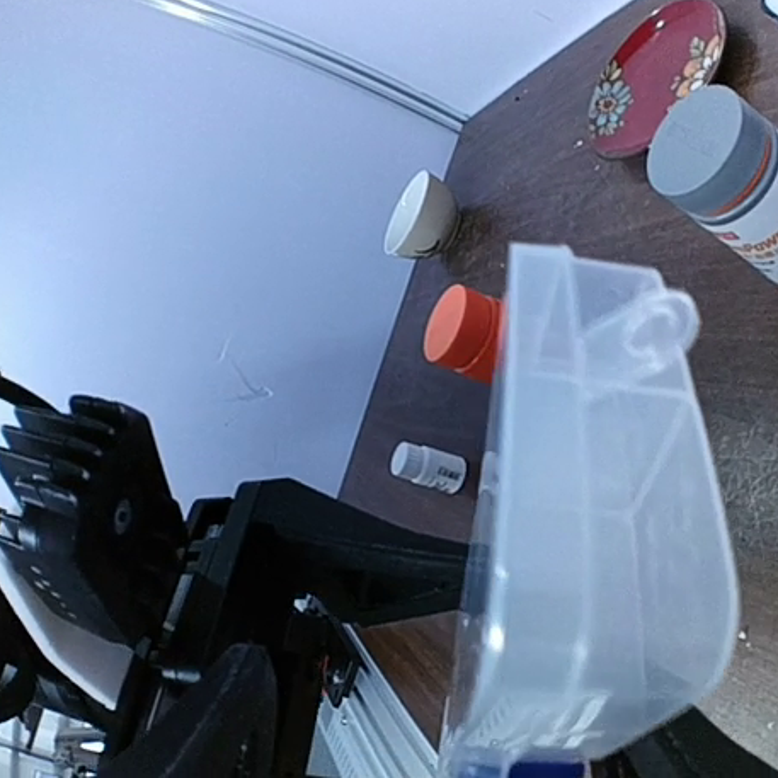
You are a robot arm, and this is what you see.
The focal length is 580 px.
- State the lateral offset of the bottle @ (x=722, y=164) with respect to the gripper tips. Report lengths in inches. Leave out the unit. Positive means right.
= +4.1
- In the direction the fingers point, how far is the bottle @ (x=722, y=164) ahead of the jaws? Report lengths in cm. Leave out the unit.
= 12.6
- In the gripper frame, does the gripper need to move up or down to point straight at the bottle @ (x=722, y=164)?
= up
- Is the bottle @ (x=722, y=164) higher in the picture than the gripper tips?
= yes
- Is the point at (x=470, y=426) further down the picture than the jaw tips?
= no
